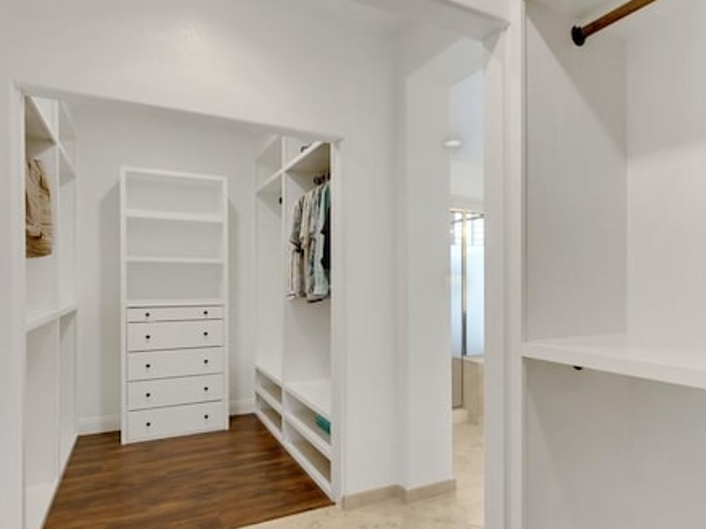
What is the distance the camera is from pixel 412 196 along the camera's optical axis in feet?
7.72

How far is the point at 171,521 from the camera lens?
202cm

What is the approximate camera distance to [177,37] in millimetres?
1958

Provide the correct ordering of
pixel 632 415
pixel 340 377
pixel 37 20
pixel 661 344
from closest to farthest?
pixel 661 344 → pixel 632 415 → pixel 37 20 → pixel 340 377

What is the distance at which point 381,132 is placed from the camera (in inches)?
95.7

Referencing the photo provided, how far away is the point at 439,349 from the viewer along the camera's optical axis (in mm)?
2391

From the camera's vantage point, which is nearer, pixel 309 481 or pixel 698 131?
pixel 698 131

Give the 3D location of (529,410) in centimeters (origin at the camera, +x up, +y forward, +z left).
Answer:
(-34, 100, -40)

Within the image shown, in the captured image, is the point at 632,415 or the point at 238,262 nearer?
the point at 632,415

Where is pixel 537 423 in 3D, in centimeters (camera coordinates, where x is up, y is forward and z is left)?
(-37, 100, -43)

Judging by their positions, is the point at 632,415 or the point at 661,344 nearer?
the point at 661,344

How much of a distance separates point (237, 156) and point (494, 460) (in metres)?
3.60

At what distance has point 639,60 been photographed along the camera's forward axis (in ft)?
4.00

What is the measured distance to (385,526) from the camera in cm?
202

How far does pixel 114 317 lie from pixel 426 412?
8.64ft

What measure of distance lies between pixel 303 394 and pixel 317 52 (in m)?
1.98

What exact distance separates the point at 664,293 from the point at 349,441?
1.60 meters

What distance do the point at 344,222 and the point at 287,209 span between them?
998 mm

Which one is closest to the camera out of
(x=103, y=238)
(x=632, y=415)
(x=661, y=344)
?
(x=661, y=344)

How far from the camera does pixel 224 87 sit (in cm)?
203

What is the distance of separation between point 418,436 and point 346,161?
151cm

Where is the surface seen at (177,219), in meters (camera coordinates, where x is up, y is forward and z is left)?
(0.35, 3.43, 1.39)

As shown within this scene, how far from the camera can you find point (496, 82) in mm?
1083
